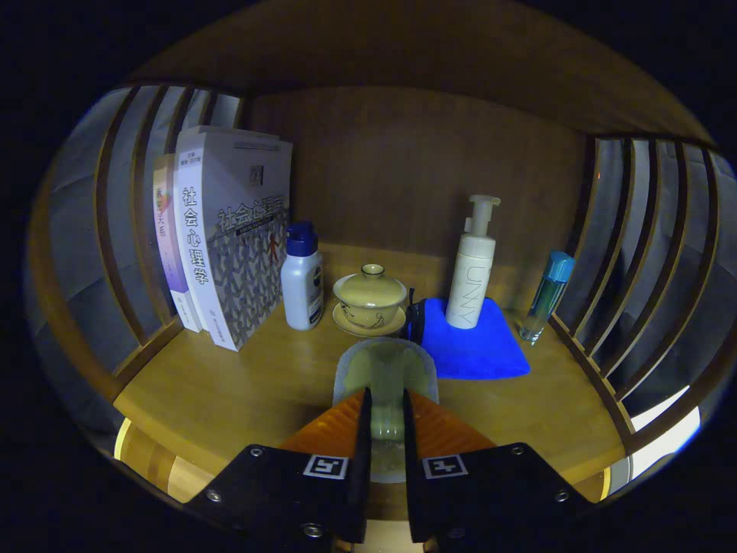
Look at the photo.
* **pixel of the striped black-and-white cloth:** can't see any striped black-and-white cloth
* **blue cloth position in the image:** x=475, y=346
